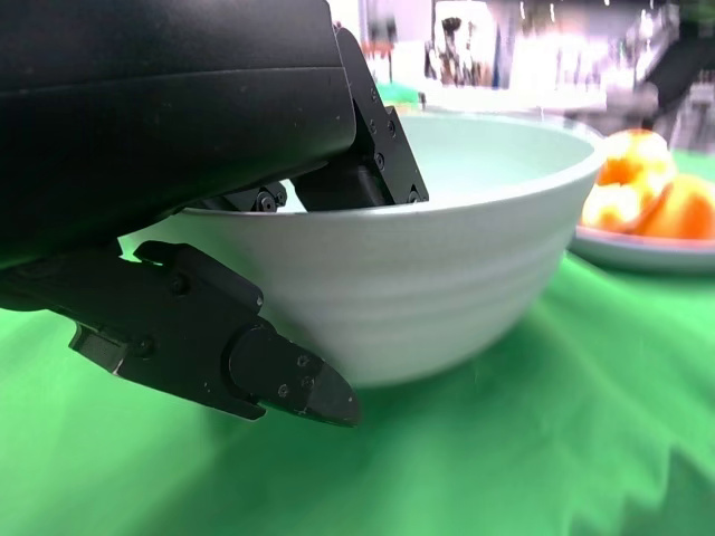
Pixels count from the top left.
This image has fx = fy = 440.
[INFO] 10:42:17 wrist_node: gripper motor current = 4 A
- From where this photo was taken, how far away is the point at x=101, y=293, in centimetres?
- 8.1 centimeters
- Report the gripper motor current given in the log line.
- 4 A
- camera to the point at x=217, y=101 distance pls
I need it in centimetres.
- 7.5 centimeters
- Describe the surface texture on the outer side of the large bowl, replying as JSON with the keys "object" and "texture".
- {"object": "large bowl", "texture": "faint horizontal ridges"}
- Judging by depth only, is the bowl near x=447, y=292 nearer to the viewer than the plate near x=649, y=251? Return a boolean.
- True
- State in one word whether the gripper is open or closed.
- Open
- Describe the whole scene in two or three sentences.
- A black robotic gripper has its fingers on either side of the rim of a large, pale bowl on a green surface. To the right, a shallow dish holds orange, rounded items. The background is a bright, blurry indoor space.
- Which of these is closer to the viewer: the point at x=221, y=137 or the point at x=387, y=419?
- The point at x=221, y=137
